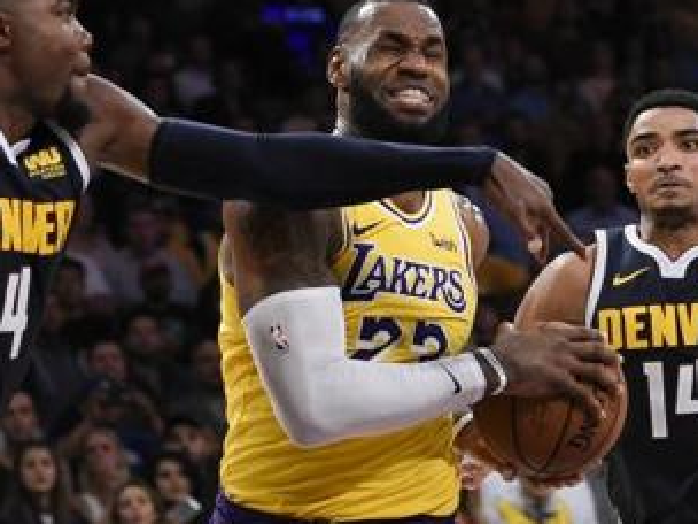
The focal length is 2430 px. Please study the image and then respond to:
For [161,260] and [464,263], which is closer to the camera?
[464,263]

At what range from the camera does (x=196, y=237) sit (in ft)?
44.7

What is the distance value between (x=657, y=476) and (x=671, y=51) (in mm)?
11724

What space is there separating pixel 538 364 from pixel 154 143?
3.18 ft

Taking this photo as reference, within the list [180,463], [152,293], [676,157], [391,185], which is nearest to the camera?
[391,185]

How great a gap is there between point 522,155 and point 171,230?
2.76 meters

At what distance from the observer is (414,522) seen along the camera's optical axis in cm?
530

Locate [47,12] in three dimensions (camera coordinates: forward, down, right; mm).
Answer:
(4692, -480, -582)

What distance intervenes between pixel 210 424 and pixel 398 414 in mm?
6845

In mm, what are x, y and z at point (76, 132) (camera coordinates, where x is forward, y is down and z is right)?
(4794, -256, -536)

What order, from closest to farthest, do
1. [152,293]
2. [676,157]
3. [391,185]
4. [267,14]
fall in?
1. [391,185]
2. [676,157]
3. [152,293]
4. [267,14]

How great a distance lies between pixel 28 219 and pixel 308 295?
2.37 feet

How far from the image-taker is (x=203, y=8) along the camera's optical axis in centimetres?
1610

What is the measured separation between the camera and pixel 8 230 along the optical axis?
4.56 meters

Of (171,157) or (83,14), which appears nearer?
(171,157)

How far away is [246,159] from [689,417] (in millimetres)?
2089

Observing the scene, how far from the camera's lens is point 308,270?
5.15 meters

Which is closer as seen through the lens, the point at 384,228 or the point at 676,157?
the point at 384,228

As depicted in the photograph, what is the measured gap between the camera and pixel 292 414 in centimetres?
510

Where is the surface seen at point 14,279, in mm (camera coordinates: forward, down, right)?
(4603, 33, -633)

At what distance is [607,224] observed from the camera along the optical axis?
14.5 meters

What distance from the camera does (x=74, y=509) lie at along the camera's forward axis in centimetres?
1062

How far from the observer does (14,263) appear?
4592 millimetres
